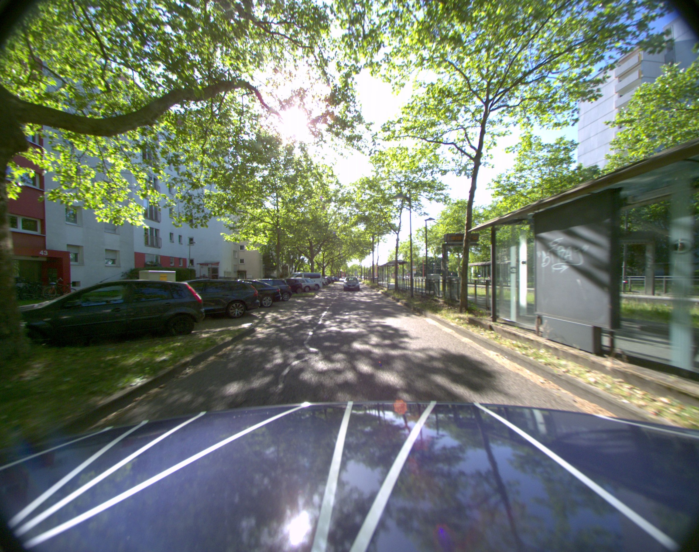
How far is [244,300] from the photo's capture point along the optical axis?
30.9 feet

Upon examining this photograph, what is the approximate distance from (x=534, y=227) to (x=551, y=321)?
65.6 inches

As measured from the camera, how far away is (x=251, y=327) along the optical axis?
26.7 ft

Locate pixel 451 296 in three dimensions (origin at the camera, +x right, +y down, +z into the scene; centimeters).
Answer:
(429, 78, 1044)

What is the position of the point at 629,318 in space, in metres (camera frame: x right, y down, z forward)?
(9.06, 1.28, 7.97)

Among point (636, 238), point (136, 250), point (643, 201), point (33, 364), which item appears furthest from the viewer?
point (136, 250)

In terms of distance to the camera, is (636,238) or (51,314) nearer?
(51,314)

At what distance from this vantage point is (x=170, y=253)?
27.9m

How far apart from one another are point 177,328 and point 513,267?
7.96 meters

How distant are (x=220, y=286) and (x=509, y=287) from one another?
29.9ft

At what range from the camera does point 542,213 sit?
13.4ft

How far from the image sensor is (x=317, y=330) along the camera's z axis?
7765 millimetres

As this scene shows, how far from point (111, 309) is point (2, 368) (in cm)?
342

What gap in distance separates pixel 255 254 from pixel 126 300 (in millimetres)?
47634

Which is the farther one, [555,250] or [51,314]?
[51,314]

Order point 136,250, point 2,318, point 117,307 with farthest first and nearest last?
point 136,250, point 117,307, point 2,318

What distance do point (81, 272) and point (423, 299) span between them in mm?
23745

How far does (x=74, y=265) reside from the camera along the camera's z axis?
56.0ft

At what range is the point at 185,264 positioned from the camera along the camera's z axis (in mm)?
30738

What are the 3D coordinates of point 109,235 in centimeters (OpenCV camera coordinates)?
(-1957, -349, 1991)

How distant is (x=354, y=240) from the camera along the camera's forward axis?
4123 centimetres

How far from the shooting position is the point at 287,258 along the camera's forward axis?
49.4 m

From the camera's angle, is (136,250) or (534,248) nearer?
(534,248)
